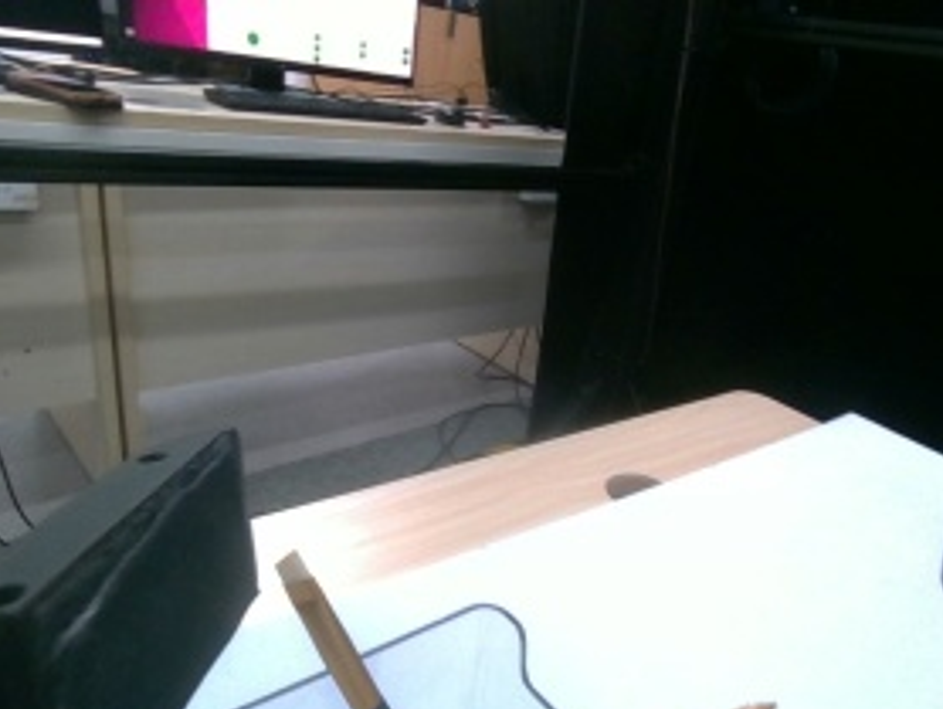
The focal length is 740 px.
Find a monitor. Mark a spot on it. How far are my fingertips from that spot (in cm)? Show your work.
Where the fingertips would meet: pixel (588, 455), depth ≈ 11.4 cm
Monitor: pixel (337, 39), depth ≈ 160.7 cm
Forward = object depth − fingertip depth = 160.7 − 11.4 = 149.3 cm
Right of the fingertips ≈ -42.5 cm
Down from the fingertips ≈ -81.5 cm
Distance = √(forward² + right² + down²) = √(149.3² + (-42.5)² + (-81.5)²) = 175.3 cm
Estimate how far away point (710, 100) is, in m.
1.42
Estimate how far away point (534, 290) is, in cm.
200.6
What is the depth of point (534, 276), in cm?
198.5
